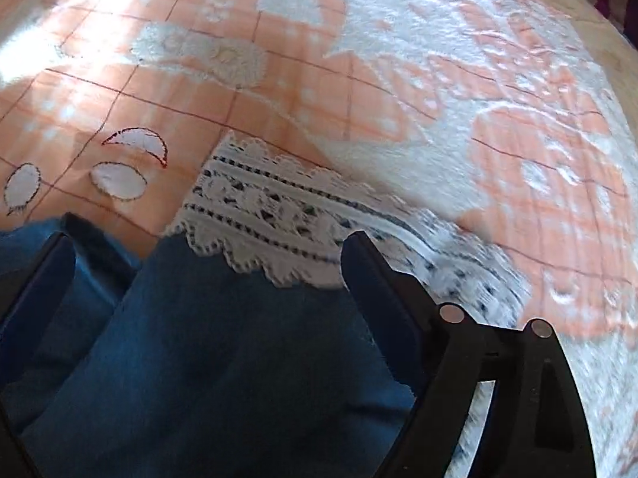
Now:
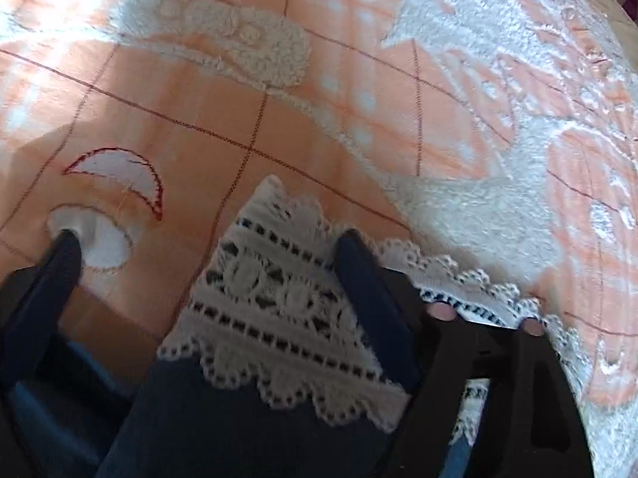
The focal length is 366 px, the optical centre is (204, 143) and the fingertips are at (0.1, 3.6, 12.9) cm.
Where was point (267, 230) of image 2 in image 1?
[228, 159]
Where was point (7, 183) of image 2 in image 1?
[62, 152]
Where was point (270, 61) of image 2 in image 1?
[240, 72]
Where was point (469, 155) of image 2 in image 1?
[391, 126]
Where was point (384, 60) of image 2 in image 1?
[325, 67]
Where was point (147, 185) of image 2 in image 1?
[157, 148]
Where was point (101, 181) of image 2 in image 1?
[127, 147]
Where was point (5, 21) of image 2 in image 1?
[54, 50]
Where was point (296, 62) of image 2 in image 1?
[258, 72]
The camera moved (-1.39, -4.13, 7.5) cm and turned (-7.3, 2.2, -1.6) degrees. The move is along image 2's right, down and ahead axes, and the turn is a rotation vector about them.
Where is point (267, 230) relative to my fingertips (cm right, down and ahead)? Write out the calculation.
Same point in image 1: (228, 159)
Lens distortion: small
Without the rotation = (228, 159) rotated by (7.3, -2.2, 1.6) degrees = (214, 113)
Shift in y = 113 - 230 = -117 px
Pixels from centre = 113 - 143 = -30 px
Depth = (focal length × move down - pixels from centre × move ahead) / shift = (366 × (-4.13) - (-30) × 7.5) / (-117) = (-1511.58 - (-225)) / (-117) = -1286.58 / (-117) = 11.0 cm
Right of the camera = (x - centre x) × depth / focal length = (267 - 204) × 11.0 / 366 = 1.9 cm
Down from the camera = (y - centre y) × depth / focal length = (230 - 143) × 11.0 / 366 = 2.6 cm
Offset = (right, down, depth) - fingertips = (1.9, 2.6, 11.0) - (0.1, 3.6, 12.9) = (1.8, -1.0, -1.9) cm
Between the fingers? maybe
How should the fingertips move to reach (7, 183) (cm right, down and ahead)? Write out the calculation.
Same point in image 1: (62, 152)
Lens distortion: significant, but it mostly cancels in the depth
Without the rotation = (62, 152) rotated by (7.3, -2.2, 1.6) degrees = (45, 101)
Shift in y = 101 - 183 = -82 px
Pixels from centre = 101 - 143 = -42 px
Depth = (focal length × move down - pixels from centre × move ahead) / shift = (366 × (-4.13) - (-42) × 7.5) / (-82) = (-1511.58 - (-315)) / (-82) = -1196.58 / (-82) = 14.6 cm
Right of the camera ≈ -8.8 cm
Down from the camera ≈ 1.8 cm
Offset = (right, down, depth) - fingertips = (-8.8, 1.8, 14.6) - (0.1, 3.6, 12.9) = (-8.9, -1.8, 1.7) cm
Between the fingers? no
